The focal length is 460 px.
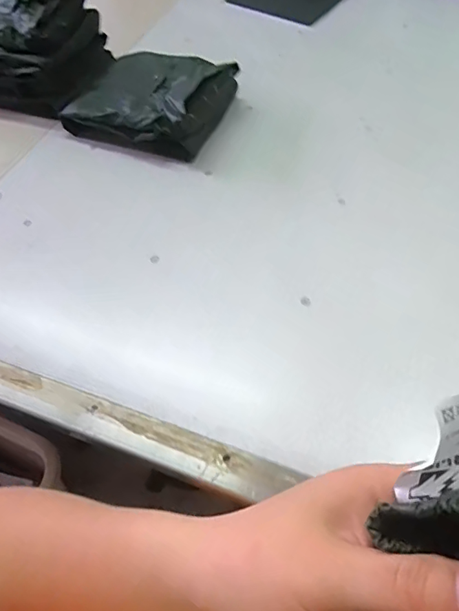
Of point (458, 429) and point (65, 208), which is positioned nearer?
point (458, 429)

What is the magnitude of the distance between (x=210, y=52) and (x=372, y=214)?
0.58 meters

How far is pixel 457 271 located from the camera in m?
0.69

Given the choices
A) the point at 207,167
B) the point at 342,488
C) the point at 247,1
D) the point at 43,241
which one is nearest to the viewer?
the point at 342,488

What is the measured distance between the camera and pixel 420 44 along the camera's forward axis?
1051 mm

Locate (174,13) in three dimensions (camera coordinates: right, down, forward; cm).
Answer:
(-14.2, -74.8, 119.0)

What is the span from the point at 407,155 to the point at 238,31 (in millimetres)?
559

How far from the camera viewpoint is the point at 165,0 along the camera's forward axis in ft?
4.61

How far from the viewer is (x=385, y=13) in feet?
3.72

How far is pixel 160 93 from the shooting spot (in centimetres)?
88.1

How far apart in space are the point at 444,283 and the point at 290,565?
0.61 m

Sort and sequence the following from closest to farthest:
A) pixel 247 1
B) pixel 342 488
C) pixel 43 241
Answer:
pixel 342 488
pixel 43 241
pixel 247 1

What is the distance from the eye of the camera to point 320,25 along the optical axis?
1123 millimetres

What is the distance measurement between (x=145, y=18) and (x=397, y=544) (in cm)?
160.3

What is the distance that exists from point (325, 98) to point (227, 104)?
199mm

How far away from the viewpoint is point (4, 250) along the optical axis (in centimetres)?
75.0

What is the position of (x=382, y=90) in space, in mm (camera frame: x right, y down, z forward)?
(313, -442, 952)

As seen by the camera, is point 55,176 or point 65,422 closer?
point 65,422

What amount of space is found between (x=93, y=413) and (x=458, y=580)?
0.51m

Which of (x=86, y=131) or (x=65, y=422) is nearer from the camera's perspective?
(x=65, y=422)

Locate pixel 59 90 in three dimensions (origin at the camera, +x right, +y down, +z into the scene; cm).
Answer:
(-35.7, -45.3, 97.7)

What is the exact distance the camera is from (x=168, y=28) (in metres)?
1.13

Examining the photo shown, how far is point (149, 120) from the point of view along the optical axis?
832 millimetres
